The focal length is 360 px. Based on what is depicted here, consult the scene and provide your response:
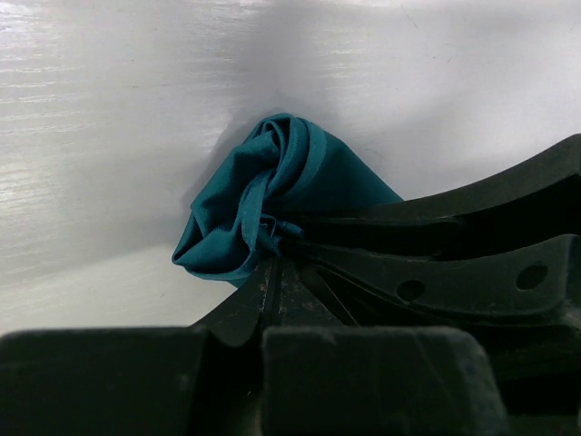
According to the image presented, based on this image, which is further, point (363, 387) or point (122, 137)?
point (122, 137)

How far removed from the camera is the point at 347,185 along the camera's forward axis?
0.565 ft

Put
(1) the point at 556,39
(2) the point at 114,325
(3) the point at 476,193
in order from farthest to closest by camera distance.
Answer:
(1) the point at 556,39 → (2) the point at 114,325 → (3) the point at 476,193

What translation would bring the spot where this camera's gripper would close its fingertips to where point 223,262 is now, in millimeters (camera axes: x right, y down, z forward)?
(-24, 0, 1)

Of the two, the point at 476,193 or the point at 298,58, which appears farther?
the point at 298,58

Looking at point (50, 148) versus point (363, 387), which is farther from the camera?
point (50, 148)

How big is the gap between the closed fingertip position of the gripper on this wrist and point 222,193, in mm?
38

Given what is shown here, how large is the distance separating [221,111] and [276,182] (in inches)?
1.39

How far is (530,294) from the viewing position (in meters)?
0.076

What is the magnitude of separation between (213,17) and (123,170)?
65 mm

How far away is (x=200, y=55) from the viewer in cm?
12.7

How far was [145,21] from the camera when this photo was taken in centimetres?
11.6

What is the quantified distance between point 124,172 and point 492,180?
0.435 feet

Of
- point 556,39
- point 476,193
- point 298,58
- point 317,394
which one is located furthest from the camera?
point 556,39

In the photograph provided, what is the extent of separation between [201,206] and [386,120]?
0.323 feet

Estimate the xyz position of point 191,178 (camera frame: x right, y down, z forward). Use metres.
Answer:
(-0.043, -0.019, 0.148)

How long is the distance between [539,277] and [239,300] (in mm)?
72

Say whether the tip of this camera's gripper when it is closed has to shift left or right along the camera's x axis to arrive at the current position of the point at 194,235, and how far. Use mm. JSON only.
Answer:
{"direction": "left", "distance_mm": 38}

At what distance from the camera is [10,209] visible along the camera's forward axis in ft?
0.413

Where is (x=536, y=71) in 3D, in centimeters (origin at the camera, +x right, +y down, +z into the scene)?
(13.9, -8.7, 20.1)

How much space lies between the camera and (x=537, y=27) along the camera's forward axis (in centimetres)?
18.6

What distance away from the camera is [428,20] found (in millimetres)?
158

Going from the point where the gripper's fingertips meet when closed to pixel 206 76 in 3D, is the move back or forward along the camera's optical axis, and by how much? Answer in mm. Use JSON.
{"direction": "back", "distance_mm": 18}

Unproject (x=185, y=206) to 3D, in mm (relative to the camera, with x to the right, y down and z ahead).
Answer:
(-46, -7, 153)

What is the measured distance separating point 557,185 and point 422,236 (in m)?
0.043

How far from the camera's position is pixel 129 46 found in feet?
0.385

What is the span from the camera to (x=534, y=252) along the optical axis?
8.4cm
